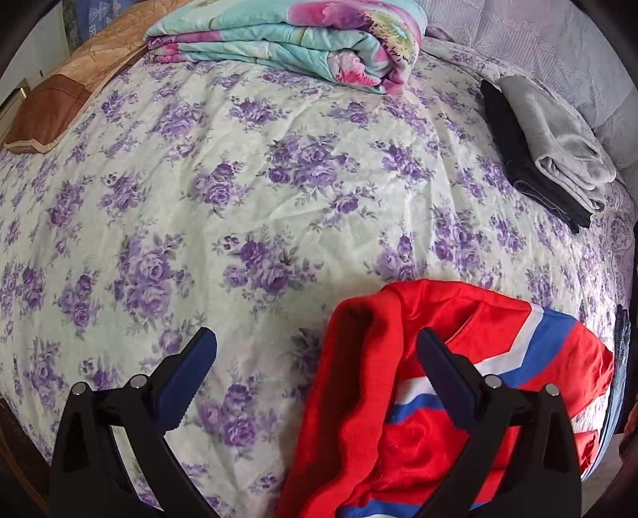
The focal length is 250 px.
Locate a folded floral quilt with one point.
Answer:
(299, 40)

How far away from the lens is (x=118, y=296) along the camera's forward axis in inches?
5.28

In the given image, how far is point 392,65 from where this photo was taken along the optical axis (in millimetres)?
211

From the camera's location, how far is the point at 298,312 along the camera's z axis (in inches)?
6.04

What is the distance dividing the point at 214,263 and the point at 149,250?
0.179ft

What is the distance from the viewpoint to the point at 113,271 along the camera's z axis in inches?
5.47

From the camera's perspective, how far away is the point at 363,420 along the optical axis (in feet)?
0.385

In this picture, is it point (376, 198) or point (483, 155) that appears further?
point (483, 155)

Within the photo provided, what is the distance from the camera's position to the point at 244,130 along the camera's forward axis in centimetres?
19.9

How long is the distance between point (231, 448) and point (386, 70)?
1.276ft

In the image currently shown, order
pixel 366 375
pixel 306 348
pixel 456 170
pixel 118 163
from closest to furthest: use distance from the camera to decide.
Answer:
pixel 366 375 < pixel 306 348 < pixel 118 163 < pixel 456 170

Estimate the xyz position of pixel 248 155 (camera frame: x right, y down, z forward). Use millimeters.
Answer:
(-57, -91, 189)

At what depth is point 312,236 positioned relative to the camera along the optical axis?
0.172 meters

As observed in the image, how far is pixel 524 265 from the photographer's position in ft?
0.695

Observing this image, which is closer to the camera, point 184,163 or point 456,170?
point 184,163

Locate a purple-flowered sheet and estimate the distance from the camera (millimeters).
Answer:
[278, 179], 185 millimeters

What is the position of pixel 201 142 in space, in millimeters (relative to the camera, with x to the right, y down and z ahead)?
(-104, -109, 187)

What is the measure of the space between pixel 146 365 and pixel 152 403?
0.092 metres

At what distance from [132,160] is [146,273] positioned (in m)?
0.123
